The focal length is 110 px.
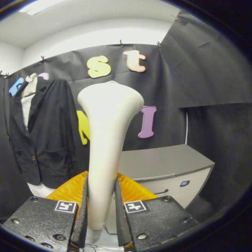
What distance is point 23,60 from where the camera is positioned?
0.987 meters

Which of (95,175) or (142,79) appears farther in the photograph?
(142,79)

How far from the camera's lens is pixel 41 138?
0.403 meters

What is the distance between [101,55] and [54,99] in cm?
72.8

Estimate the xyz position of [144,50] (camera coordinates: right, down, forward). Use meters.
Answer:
(0.222, -0.790, 0.796)

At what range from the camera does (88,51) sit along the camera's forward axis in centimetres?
80.8

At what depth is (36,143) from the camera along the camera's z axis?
15.70 inches

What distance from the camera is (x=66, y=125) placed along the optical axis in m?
0.439

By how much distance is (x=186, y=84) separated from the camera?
0.646 m

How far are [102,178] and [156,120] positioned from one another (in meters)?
0.839

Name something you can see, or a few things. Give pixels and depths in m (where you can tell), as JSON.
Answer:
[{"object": "black jacket", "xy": [47, 140], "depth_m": 0.407}, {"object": "cream-white garment steamer", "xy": [107, 140]}, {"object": "white mannequin form", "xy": [30, 88], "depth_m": 0.413}, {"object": "grey cabinet", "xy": [174, 168], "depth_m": 0.376}]

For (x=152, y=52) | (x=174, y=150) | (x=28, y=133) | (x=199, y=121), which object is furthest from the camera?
(x=152, y=52)

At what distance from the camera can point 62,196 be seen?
0.223 feet

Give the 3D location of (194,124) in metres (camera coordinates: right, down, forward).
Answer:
(0.521, -0.015, 0.730)

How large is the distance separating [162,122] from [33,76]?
976 mm

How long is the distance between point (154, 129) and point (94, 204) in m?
0.857

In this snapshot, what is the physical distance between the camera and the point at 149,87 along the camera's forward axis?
84.1cm

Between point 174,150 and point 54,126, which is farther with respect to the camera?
point 174,150
